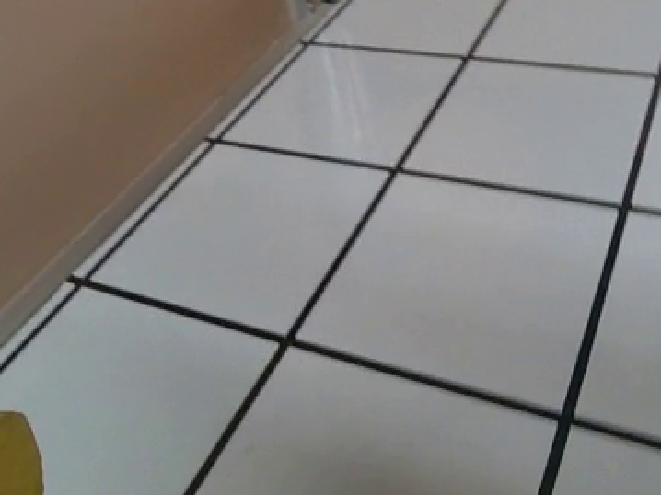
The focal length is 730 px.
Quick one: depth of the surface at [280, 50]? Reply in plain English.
The surface at [280, 50] is at a depth of 0.460 m.
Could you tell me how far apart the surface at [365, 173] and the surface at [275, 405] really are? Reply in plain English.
The surface at [275, 405] lies at a distance from the surface at [365, 173] of about 0.121 m.
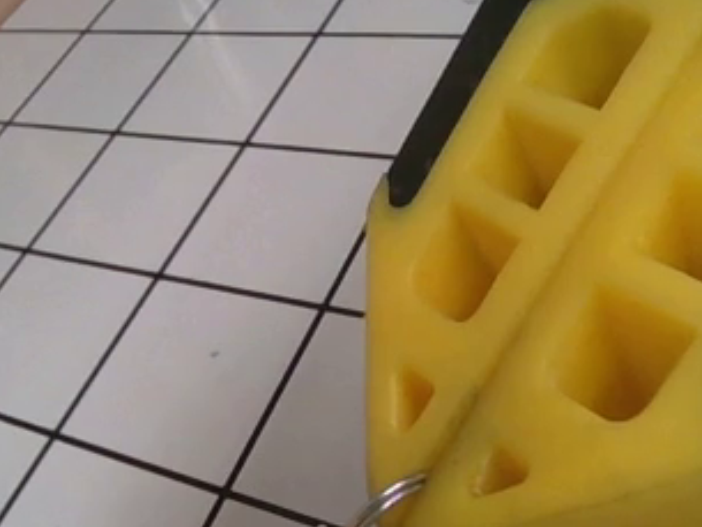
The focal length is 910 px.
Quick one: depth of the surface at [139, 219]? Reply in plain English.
The surface at [139, 219] is at a depth of 0.507 m.
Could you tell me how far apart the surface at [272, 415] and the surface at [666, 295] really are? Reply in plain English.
The surface at [666, 295] lies at a distance from the surface at [272, 415] of about 0.324 m.
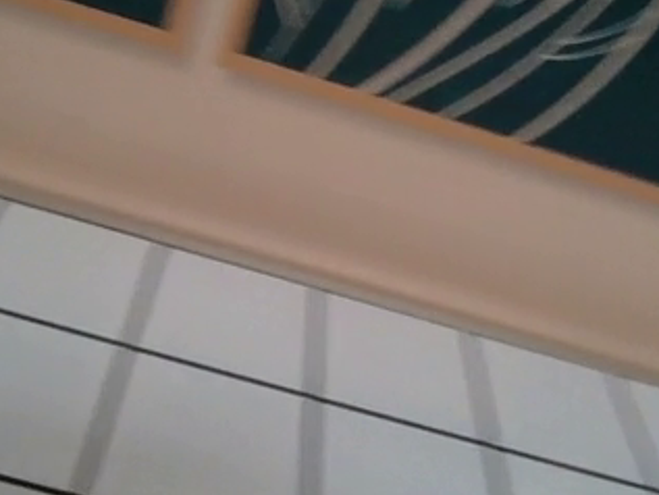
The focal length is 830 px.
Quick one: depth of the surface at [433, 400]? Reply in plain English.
The surface at [433, 400] is at a depth of 0.461 m.
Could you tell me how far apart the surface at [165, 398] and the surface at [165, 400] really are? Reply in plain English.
The surface at [165, 400] lies at a distance from the surface at [165, 398] of about 0.001 m.
